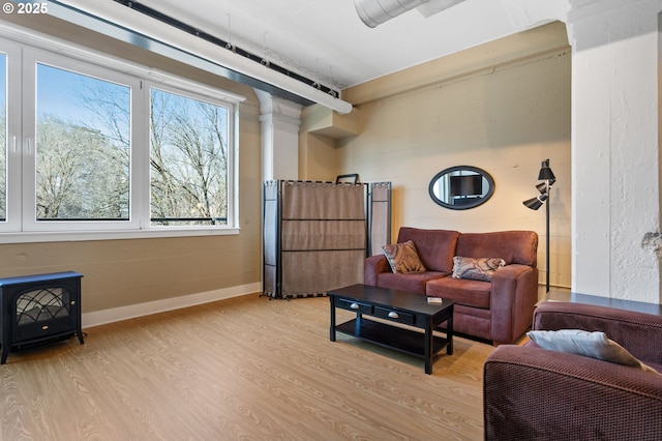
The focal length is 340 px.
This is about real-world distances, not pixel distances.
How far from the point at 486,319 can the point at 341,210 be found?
2.49m

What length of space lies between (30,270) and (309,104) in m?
3.94

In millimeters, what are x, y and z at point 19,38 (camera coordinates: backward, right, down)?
(-3041, -2820, -1641)

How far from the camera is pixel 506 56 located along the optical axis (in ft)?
12.1

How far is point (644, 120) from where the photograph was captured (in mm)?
2135

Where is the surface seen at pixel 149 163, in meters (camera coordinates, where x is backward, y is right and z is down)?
(-3.93, -2.12, -0.67)

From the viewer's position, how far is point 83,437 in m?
1.76

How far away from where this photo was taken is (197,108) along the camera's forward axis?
4438 mm

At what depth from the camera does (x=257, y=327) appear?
3.41m

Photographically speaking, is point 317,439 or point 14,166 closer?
point 317,439

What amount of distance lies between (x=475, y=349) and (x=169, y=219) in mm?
3648

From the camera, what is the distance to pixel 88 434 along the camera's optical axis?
70.4 inches

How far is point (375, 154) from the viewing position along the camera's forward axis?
5.09 m

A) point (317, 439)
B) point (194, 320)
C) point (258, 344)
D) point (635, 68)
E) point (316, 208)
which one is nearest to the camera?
point (317, 439)

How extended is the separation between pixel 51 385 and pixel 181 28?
3144mm

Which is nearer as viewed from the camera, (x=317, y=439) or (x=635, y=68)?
(x=317, y=439)

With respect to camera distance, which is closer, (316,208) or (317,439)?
(317,439)

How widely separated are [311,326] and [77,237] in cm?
251

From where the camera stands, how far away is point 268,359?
2.68 metres

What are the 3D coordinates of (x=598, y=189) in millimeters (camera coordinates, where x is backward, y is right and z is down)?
(-2293, 1823, -208)

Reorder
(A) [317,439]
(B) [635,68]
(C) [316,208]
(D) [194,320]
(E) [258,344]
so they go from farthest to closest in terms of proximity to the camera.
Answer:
(C) [316,208] > (D) [194,320] > (E) [258,344] > (B) [635,68] > (A) [317,439]

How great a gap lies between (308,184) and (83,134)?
262 cm

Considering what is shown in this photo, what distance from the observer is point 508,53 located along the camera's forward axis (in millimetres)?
3688
